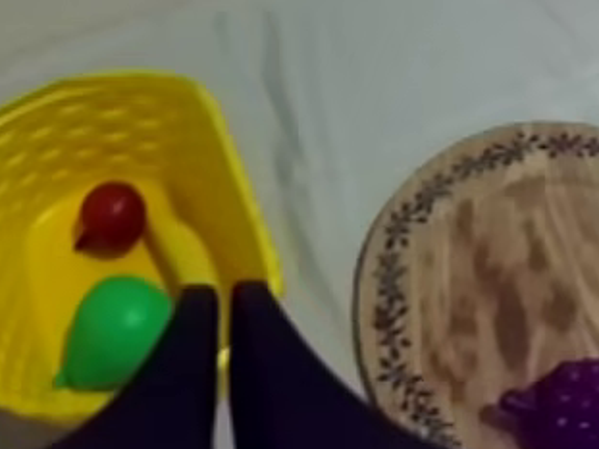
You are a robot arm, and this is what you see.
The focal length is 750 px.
(1) Q: distance between the red fruit at (x=112, y=212) and the grapes at (x=590, y=405)? Answer in centimetres. Round it. Answer in a sentence.
Solution: My estimate is 35 centimetres.
(2) Length of the straight line joining the yellow banana at (x=182, y=253) and the pear at (x=118, y=330)? Answer in centimetres. Round it. Tell me briefly.
Solution: 10 centimetres
(3) Looking at the red fruit, how wide is it? Answer in centimetres. Round it. Answer in a sentence.
Solution: It measures about 5 centimetres.
(4) Camera distance of the yellow banana? Answer in centimetres. Round it. Tell me briefly.
Solution: About 53 centimetres from the camera.
